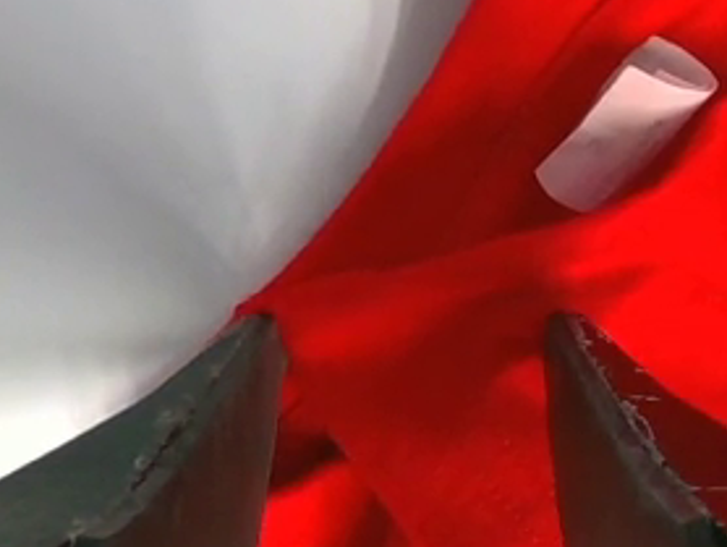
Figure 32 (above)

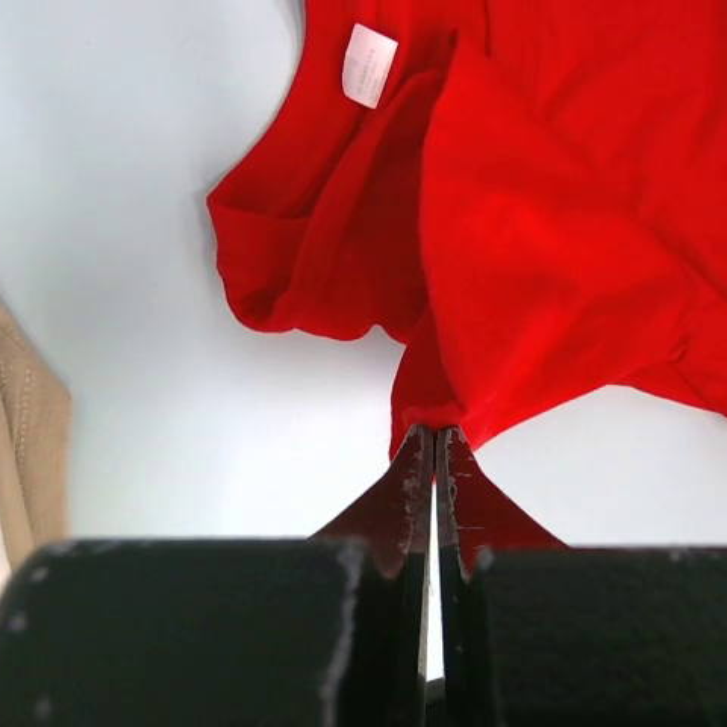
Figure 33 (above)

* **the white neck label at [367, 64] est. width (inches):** 0.7
